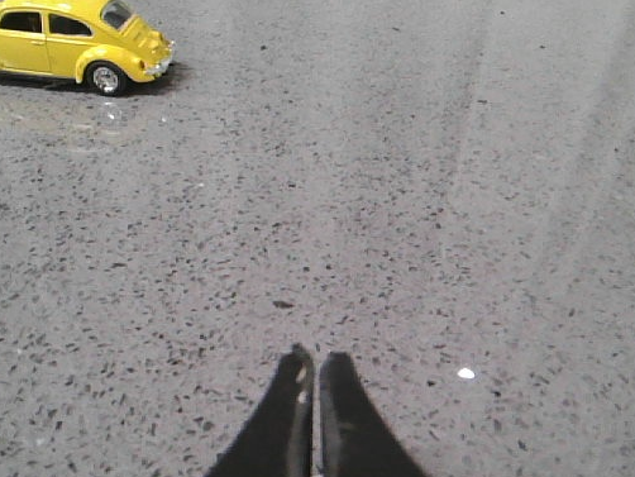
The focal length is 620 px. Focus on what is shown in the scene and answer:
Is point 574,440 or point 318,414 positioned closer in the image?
point 318,414

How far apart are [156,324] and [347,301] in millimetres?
59

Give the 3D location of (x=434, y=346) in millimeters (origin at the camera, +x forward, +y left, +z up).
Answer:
(184, -35, -32)

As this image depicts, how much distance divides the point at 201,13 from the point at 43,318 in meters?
0.27

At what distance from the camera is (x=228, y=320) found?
0.19 metres

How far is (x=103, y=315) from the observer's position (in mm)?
184

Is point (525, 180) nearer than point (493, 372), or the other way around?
point (493, 372)

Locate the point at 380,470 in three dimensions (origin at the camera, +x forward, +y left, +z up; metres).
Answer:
(0.077, -0.008, -0.028)

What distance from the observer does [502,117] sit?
1.002ft

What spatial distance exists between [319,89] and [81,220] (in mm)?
146

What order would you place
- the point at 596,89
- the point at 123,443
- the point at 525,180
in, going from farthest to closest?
the point at 596,89
the point at 525,180
the point at 123,443

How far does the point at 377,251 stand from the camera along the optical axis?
8.54 inches

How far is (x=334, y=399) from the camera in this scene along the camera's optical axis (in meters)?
0.09

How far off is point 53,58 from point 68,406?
0.617 feet

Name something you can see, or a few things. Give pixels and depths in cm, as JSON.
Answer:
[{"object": "yellow beetle", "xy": [51, 38], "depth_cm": 28.2}]

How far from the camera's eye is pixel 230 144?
0.27 metres

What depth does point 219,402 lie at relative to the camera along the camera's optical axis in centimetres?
16.3

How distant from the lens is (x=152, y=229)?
0.715ft
